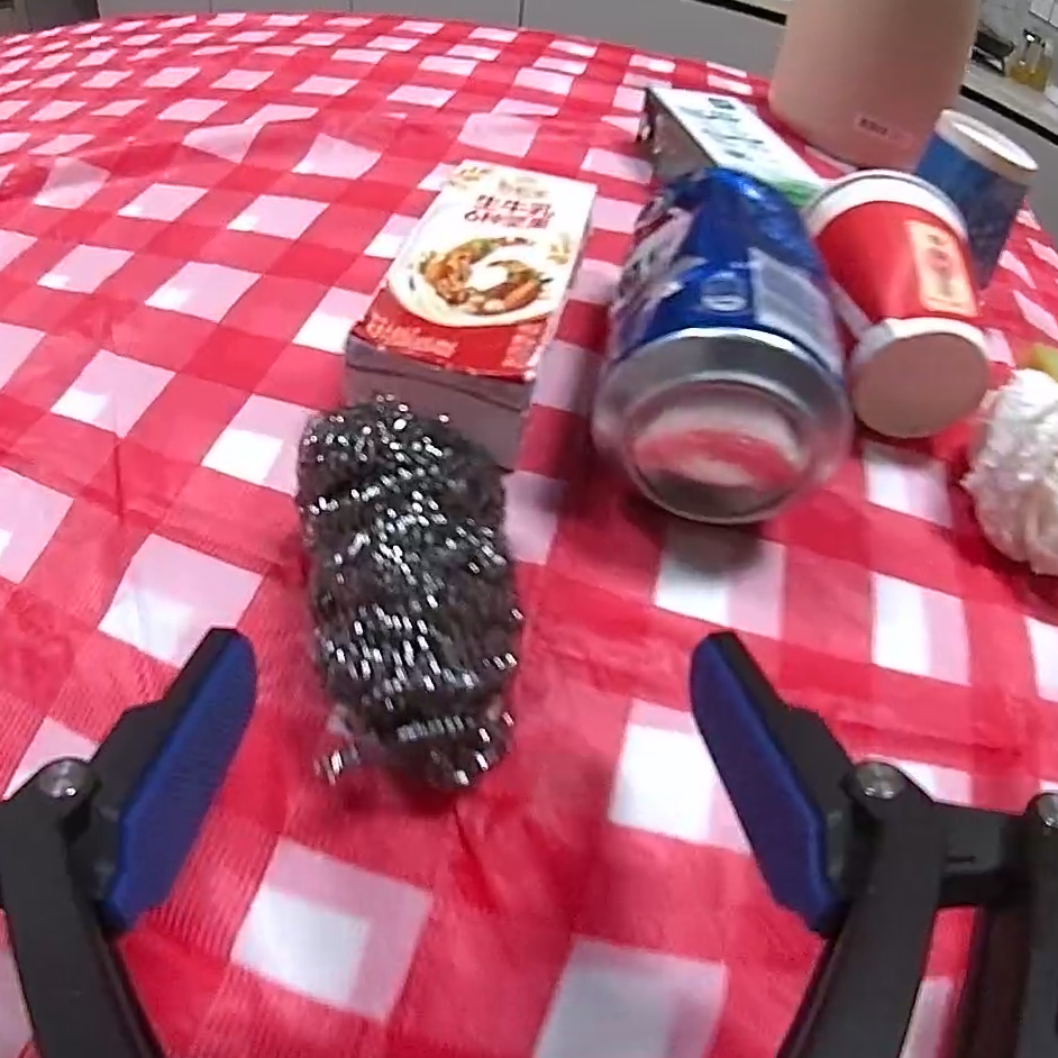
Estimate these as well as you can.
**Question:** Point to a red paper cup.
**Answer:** (903,290)

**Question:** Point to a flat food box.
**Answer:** (476,279)

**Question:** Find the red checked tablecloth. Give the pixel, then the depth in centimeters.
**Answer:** (38,391), 19.9 cm

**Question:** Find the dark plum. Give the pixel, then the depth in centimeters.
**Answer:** The camera can't see the dark plum from here.

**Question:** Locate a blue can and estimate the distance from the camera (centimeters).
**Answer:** (723,357), 13.9 cm

